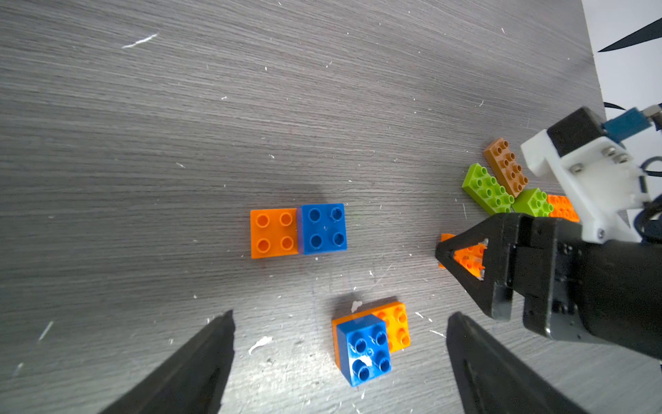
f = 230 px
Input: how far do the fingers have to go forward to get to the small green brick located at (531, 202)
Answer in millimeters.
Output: 179 millimeters
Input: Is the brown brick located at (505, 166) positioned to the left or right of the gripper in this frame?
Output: right
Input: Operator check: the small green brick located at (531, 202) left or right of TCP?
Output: right
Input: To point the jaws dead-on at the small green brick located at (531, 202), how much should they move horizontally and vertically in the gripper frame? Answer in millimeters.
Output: right 233 millimeters, then down 37 millimeters
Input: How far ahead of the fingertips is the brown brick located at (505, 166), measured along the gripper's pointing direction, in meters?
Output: 0.196 meters
